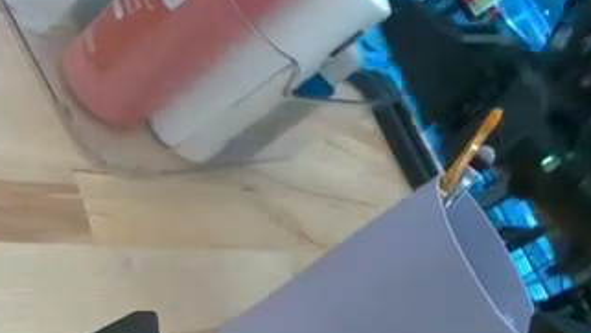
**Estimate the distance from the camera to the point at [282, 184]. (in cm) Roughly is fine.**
43

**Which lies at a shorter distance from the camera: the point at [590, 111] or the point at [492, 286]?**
point at [492, 286]

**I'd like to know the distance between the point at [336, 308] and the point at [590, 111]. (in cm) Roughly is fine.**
19

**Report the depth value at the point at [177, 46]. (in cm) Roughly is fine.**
28

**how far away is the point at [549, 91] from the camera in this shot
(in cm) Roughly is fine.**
32

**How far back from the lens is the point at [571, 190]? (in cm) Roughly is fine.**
34

